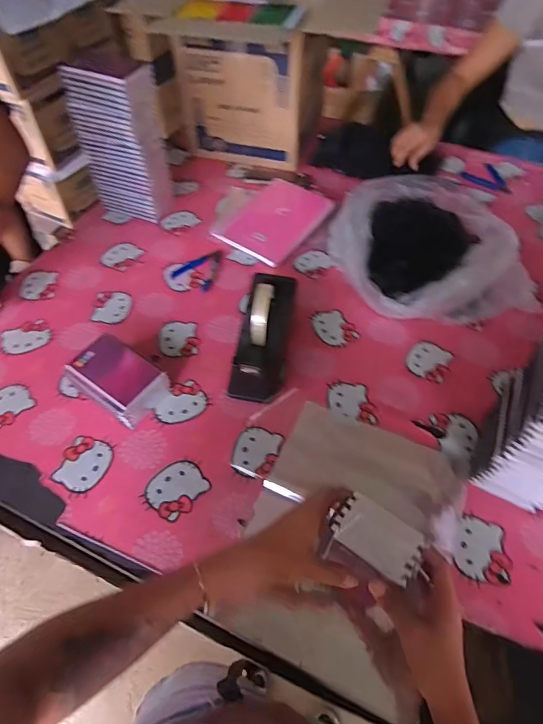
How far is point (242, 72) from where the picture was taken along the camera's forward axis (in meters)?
0.94

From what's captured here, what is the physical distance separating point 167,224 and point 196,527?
2.194 ft

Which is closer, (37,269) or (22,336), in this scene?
(22,336)

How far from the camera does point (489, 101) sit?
3.786ft

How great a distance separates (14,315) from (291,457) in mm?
580

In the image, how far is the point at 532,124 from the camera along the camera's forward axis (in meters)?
1.10

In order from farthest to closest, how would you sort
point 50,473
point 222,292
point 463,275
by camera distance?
1. point 222,292
2. point 463,275
3. point 50,473

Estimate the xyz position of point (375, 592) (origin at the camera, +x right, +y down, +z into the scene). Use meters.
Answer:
(0.109, 0.240, 0.445)

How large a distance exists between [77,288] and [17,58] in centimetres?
149.1

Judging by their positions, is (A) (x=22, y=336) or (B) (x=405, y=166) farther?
(B) (x=405, y=166)

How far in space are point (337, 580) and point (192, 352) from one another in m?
0.44

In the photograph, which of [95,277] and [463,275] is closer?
[463,275]

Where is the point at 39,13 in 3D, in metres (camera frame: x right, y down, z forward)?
(-0.913, -1.375, 1.687)

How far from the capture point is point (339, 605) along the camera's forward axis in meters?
0.58

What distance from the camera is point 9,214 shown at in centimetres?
86.1

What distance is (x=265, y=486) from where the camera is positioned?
0.61 metres

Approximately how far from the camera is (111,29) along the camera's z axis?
77.54 inches

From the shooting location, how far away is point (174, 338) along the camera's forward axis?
76.3 cm

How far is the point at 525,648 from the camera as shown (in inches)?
19.51

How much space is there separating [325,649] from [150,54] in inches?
102.59

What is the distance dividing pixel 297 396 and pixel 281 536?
0.25 m

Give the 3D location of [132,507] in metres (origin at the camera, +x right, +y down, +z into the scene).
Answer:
(-0.191, 0.200, 0.589)

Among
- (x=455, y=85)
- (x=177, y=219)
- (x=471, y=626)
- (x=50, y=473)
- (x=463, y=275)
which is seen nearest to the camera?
(x=471, y=626)
